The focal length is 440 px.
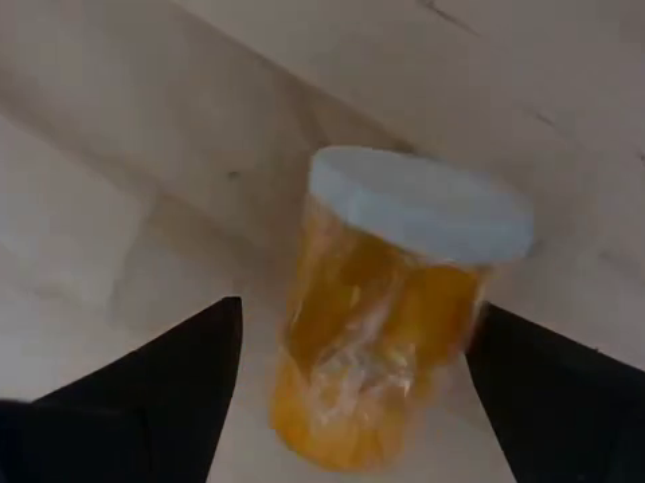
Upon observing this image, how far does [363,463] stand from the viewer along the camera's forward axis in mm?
94

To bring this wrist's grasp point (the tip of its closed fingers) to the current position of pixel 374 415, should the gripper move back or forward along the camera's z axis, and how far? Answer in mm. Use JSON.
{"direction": "back", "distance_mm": 18}

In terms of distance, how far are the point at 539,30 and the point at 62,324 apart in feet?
0.55

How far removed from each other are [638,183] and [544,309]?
0.04m

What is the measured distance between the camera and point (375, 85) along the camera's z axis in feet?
0.37

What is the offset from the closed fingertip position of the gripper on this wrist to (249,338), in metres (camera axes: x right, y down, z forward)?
(-0.033, 0.011, 0.030)

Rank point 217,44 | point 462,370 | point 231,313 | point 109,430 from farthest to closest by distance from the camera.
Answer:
point 462,370
point 217,44
point 231,313
point 109,430

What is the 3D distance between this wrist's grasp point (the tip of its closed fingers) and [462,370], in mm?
48

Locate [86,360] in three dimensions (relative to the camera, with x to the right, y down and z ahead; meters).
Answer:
(-0.082, 0.041, 0.150)

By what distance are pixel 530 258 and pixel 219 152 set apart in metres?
0.09

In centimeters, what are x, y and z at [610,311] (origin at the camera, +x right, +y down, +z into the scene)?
(8.3, 2.0, 12.4)

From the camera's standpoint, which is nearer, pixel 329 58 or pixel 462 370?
pixel 329 58

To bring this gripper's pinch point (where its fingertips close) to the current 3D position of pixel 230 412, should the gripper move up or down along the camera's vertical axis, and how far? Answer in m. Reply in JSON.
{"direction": "down", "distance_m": 0.039}

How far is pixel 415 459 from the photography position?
0.15 m

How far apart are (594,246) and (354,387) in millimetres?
80

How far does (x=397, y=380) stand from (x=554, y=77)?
0.08 m

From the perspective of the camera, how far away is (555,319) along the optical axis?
0.13 m

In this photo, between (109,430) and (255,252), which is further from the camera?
(255,252)

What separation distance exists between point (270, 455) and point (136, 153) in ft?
0.36

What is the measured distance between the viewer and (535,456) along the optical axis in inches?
3.08

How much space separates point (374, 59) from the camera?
111mm

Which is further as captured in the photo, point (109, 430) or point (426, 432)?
point (426, 432)

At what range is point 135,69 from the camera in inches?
4.67

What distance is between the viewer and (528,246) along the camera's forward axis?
0.12 meters

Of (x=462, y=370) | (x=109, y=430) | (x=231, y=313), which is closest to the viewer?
(x=109, y=430)

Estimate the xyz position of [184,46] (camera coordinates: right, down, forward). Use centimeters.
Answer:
(-3.7, -5.2, 11.5)

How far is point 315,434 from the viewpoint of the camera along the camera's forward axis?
0.310 ft
